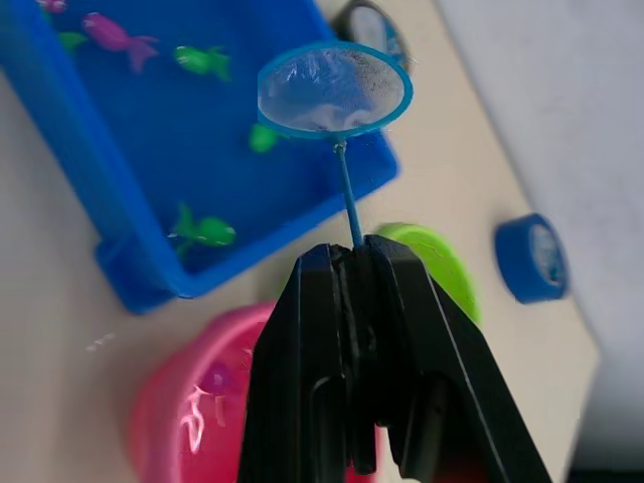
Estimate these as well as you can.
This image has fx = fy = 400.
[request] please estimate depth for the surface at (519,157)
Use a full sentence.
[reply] The estimated depth of the surface at (519,157) from the camera is 68.6 cm.
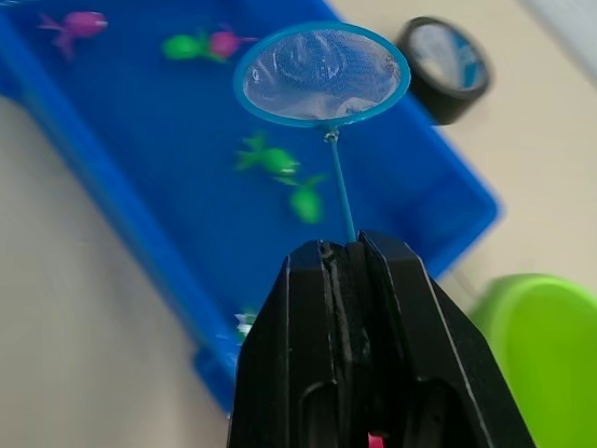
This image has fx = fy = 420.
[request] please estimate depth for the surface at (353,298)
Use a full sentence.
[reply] The estimated depth of the surface at (353,298) from the camera is 7.2 cm.
